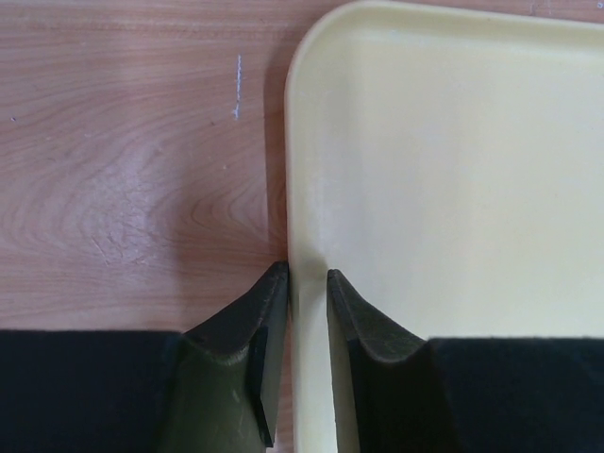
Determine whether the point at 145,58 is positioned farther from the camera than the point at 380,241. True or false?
false
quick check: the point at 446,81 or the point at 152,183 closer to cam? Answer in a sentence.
Looking at the point at 446,81 and the point at 152,183, what sits nearer the lens is the point at 152,183.
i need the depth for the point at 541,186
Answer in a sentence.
In this image, the depth of the point at 541,186 is roughly 176 millimeters.
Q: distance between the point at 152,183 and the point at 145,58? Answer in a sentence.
The Euclidean distance from the point at 152,183 to the point at 145,58 measures 42 millimeters.
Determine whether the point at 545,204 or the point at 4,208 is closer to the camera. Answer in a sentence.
Of the point at 545,204 and the point at 4,208, nearest the camera position is the point at 4,208.
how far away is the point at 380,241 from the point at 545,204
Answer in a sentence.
The distance of the point at 545,204 from the point at 380,241 is about 90 millimeters.
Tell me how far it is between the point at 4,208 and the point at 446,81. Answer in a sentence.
The Euclidean distance from the point at 4,208 to the point at 446,81 measures 171 millimeters.
